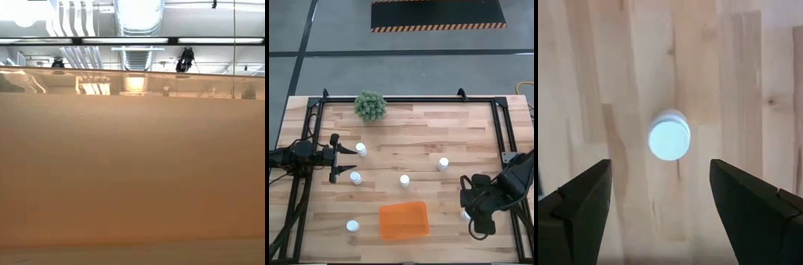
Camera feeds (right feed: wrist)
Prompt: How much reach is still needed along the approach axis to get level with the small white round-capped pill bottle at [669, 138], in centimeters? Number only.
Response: 10.1

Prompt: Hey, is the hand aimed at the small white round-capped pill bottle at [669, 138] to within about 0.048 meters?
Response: yes

